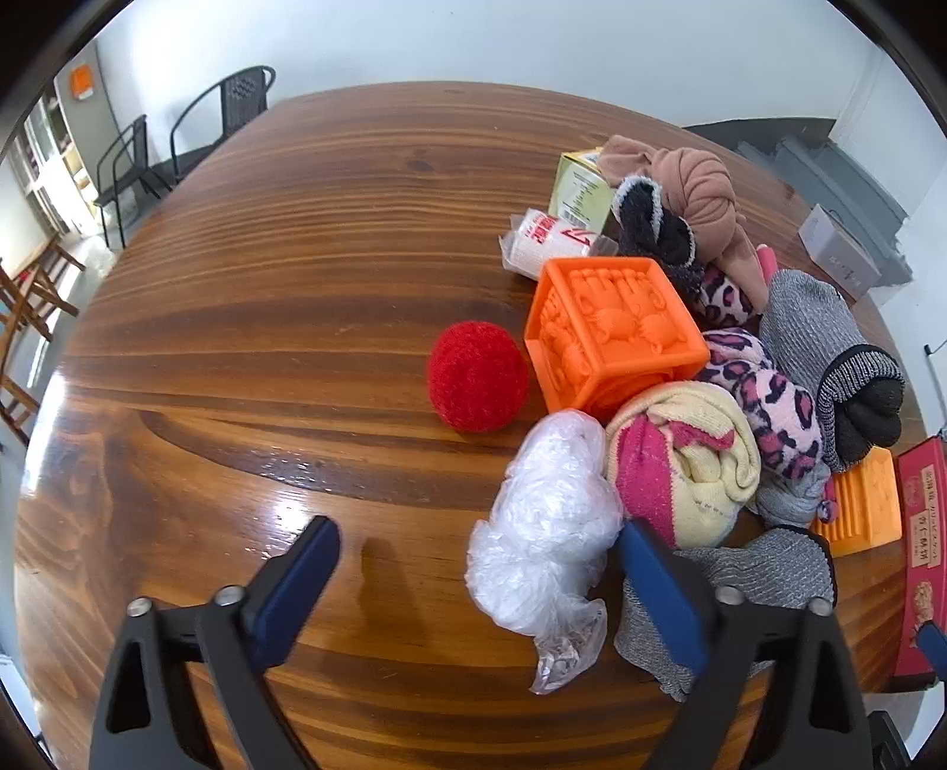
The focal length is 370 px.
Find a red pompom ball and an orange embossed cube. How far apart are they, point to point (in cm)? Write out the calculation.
Red pompom ball: pixel (478, 375), depth: about 11.8 cm
Orange embossed cube: pixel (609, 330), depth: about 11.2 cm
Difference across the image: about 4.6 cm
Depth difference = 11.8 - 11.2 = 0.6 cm
Straight-line distance = sqrt(difference across the image^2 + depth difference^2) = sqrt(4.6^2 + 0.6^2) = 4.6 cm
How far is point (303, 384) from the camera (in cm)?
15.3
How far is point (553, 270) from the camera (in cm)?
11.9
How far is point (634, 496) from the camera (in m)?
0.11
